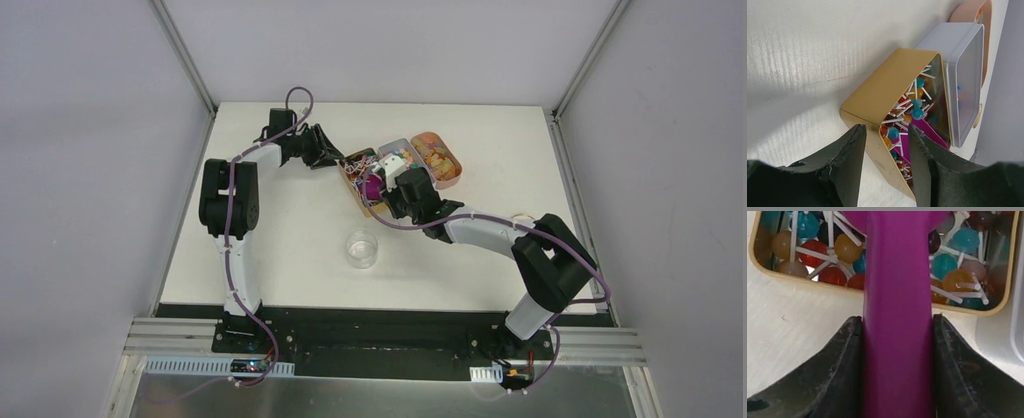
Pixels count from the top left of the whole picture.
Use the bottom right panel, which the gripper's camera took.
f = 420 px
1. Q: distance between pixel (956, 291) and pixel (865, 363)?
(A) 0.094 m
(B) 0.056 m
(A) 0.094 m
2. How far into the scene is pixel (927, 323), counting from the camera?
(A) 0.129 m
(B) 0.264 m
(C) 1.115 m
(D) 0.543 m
(A) 0.129 m
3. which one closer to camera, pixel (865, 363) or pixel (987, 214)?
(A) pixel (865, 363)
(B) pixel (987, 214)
(A) pixel (865, 363)
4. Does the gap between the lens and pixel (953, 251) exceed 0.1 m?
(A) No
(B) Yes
(B) Yes
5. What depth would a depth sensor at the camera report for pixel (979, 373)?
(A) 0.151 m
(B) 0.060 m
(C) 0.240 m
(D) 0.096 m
(D) 0.096 m
